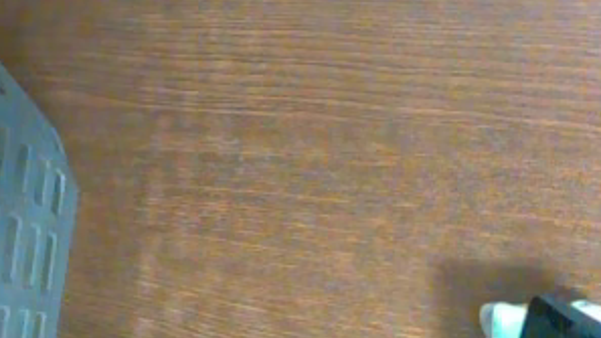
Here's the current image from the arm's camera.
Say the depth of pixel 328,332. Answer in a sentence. Pixel 328,332 is at a depth of 33.7 centimetres.
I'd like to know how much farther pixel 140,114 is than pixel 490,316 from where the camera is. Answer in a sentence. Pixel 140,114 is farther from the camera than pixel 490,316 by 5.9 centimetres.
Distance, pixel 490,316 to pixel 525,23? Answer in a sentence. Pixel 490,316 and pixel 525,23 are 15.7 centimetres apart.
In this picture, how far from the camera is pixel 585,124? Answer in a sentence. From the viewpoint of this photo, pixel 585,124 is 35.2 centimetres away.
